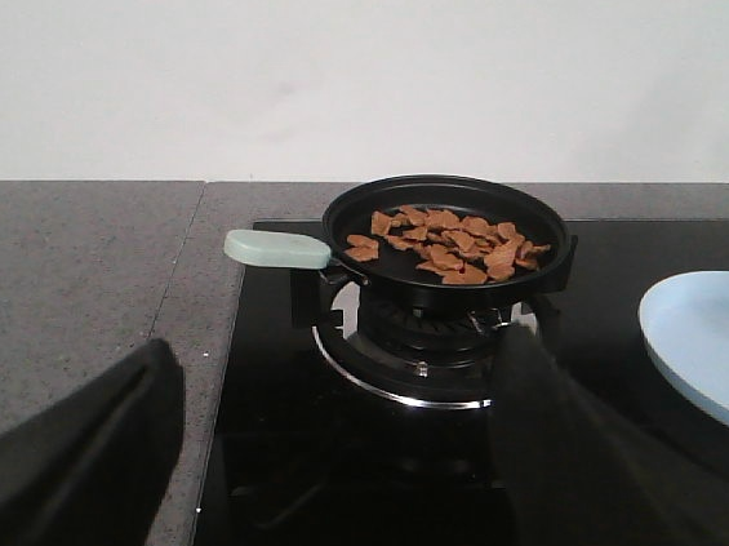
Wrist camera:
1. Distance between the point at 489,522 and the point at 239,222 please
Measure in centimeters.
38.1
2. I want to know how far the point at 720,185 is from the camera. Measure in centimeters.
72.8
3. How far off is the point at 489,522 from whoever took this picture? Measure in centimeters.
33.6
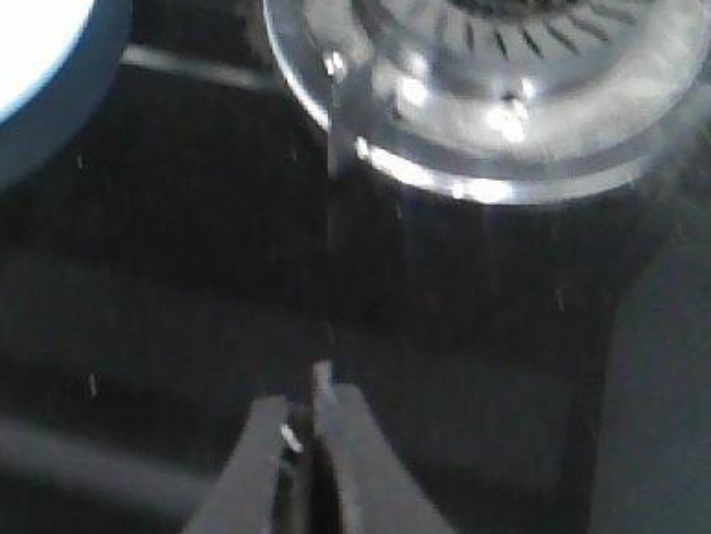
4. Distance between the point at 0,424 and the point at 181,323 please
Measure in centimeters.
6.3
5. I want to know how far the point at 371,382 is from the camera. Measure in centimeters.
28.9
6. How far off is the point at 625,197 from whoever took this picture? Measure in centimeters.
31.9
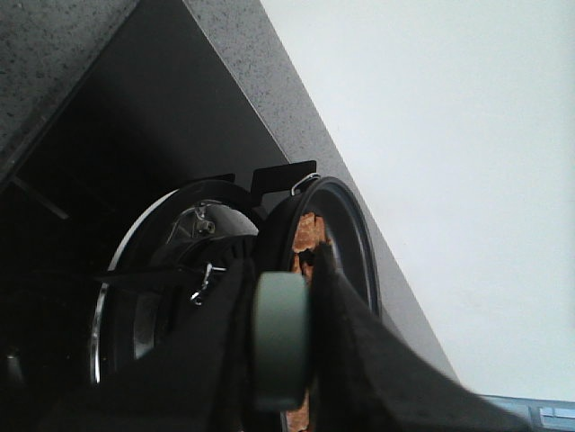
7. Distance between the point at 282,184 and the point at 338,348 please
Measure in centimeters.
21.5
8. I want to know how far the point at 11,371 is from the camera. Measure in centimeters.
17.2
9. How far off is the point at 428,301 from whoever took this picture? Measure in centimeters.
78.6
